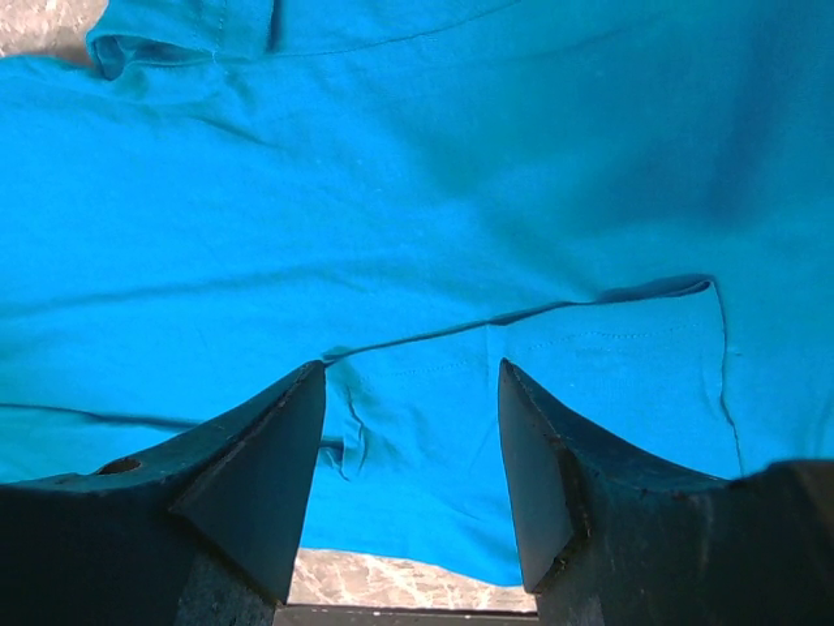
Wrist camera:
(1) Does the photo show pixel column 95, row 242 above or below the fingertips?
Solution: above
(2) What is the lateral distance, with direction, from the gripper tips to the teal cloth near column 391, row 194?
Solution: left: 0.8 cm
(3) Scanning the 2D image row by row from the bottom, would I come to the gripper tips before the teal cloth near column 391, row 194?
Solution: yes
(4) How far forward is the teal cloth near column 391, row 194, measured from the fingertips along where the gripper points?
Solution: 7.0 cm
